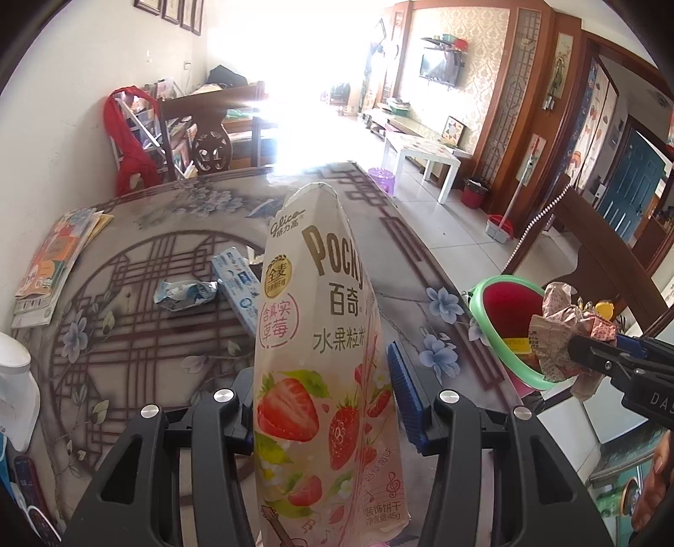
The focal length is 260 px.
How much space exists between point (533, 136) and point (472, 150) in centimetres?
79.6

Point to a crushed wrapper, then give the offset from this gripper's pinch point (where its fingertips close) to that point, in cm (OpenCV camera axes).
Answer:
(185, 293), offset (-18.4, -2.3, 14.8)

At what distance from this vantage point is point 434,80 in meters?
2.256

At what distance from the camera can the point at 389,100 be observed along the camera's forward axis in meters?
3.070

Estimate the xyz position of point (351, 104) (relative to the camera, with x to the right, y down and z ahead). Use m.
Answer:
(0.280, -3.369, 4.045)

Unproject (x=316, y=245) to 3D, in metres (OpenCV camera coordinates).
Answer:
(-0.006, -0.012, 0.079)

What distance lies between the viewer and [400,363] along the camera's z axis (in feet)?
0.324

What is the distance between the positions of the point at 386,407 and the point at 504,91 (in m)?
2.690

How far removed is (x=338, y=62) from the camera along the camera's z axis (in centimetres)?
339.8

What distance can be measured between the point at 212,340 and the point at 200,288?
0.227 feet

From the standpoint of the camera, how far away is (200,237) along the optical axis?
15.62 inches

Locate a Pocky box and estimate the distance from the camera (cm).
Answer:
(324,337), 7.3 cm

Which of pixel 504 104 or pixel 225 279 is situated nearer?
pixel 225 279

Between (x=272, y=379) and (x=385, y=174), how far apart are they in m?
2.036

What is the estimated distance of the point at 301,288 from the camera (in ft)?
0.243

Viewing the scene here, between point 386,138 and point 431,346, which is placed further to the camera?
point 386,138

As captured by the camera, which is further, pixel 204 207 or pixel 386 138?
pixel 386 138

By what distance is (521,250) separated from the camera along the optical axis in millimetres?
500

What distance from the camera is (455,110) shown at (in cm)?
219.3
